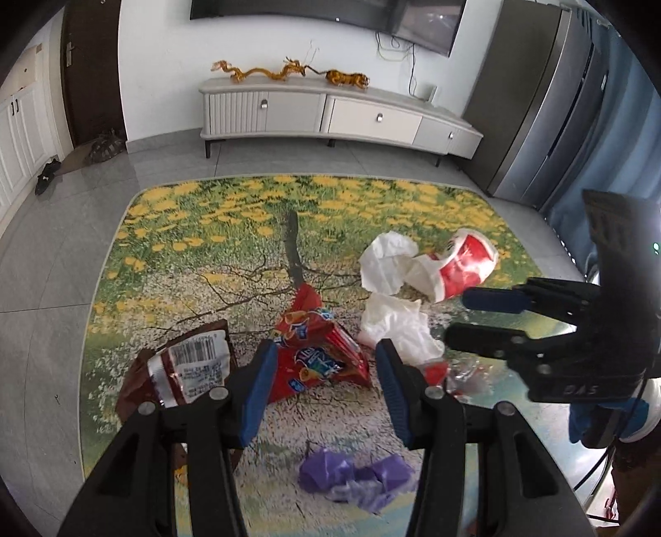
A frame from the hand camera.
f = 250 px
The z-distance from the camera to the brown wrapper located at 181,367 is 13.6 centimetres.
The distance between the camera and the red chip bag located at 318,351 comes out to 15.1 centimetres.
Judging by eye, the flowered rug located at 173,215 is 24.9 centimetres from the camera.
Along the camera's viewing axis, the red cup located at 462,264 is 22.2 centimetres out.
